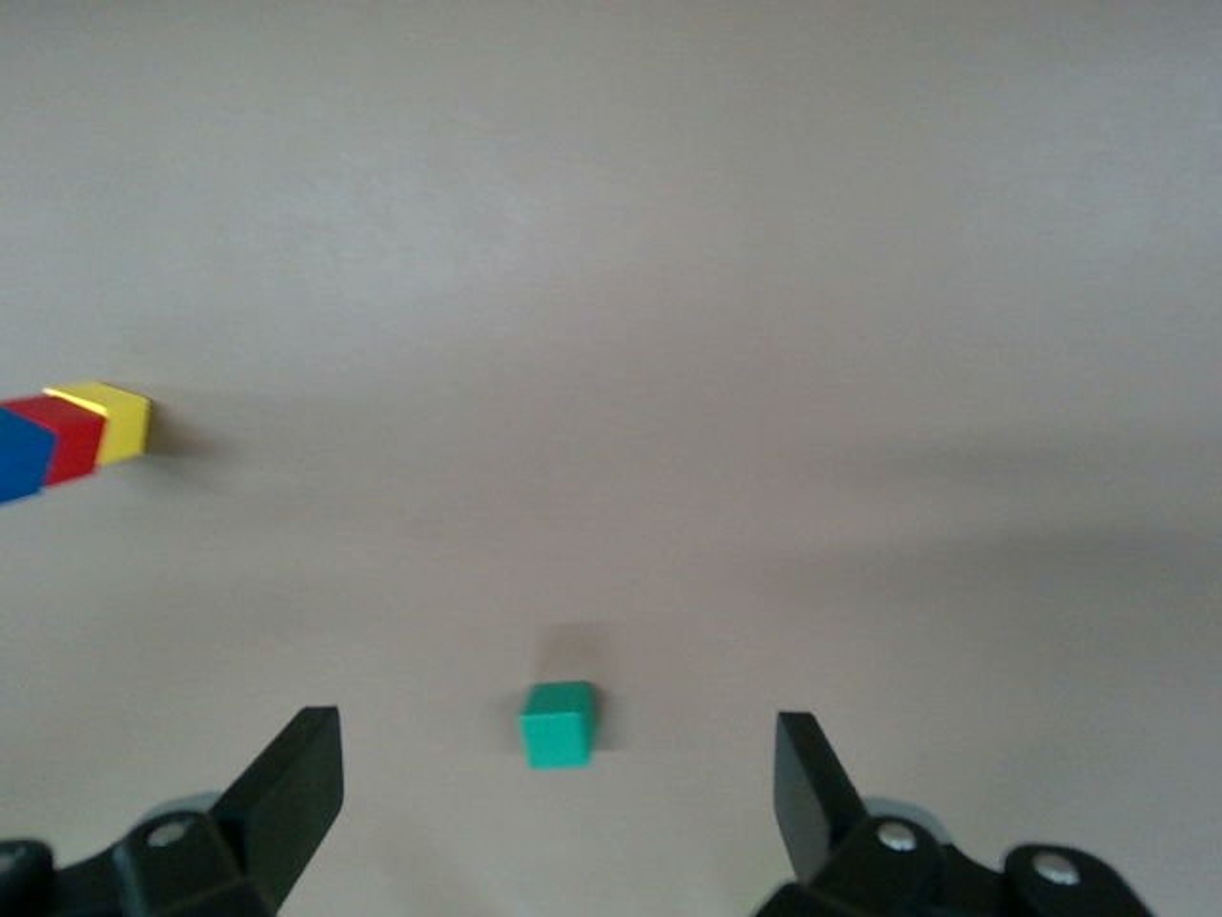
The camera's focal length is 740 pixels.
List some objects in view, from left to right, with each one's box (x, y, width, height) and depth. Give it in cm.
- red block: [0, 395, 105, 90], 54.0 cm
- blue block: [0, 409, 57, 93], 49.7 cm
- yellow block: [44, 382, 107, 82], 58.8 cm
- teal cube: [519, 682, 79, 88], 57.8 cm

